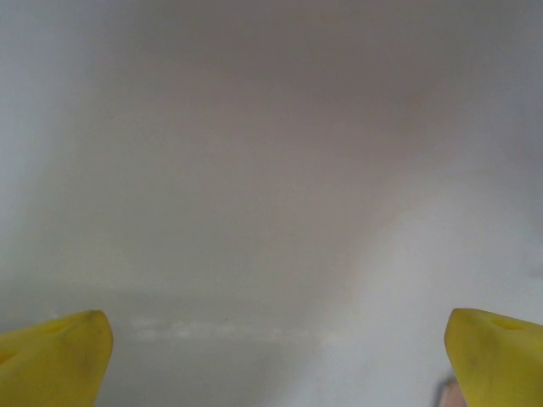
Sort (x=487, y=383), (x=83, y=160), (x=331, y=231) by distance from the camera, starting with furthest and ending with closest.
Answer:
(x=331, y=231) > (x=83, y=160) > (x=487, y=383)

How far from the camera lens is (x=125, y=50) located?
11.1 centimetres

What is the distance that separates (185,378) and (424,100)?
6.18 inches

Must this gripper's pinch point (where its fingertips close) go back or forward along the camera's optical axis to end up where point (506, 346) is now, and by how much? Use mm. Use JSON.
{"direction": "back", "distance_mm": 23}

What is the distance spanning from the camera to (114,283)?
0.394 feet

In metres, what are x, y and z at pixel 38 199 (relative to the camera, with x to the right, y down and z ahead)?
(-0.077, -0.001, 0.109)

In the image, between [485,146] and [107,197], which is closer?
[107,197]

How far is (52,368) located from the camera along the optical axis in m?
0.072

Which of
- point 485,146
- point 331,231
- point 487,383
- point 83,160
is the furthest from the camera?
point 485,146

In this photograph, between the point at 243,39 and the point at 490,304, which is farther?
the point at 490,304

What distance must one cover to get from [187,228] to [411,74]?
116 millimetres

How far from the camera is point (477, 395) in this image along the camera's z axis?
0.081 metres

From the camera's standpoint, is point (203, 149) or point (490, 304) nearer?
point (203, 149)

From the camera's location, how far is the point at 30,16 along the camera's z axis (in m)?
0.102

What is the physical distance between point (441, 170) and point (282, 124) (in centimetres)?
8.2

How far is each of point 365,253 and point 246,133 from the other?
7.5 cm

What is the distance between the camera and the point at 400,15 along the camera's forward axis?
14.0 cm

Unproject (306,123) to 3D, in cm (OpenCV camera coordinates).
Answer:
(1.4, -3.2, 13.4)

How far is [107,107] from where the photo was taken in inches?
4.40

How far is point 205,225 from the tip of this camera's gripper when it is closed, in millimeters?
51

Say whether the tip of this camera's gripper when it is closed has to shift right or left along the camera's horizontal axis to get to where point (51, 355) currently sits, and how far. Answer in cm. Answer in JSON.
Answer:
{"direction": "left", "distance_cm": 4.9}

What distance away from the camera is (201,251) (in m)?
0.128

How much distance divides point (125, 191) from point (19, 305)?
0.052 metres

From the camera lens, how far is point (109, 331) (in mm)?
96

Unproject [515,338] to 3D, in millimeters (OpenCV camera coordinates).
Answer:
(52, 29, 71)

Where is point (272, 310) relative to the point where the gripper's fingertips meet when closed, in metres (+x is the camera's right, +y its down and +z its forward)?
(-0.001, 0.011, 0.047)
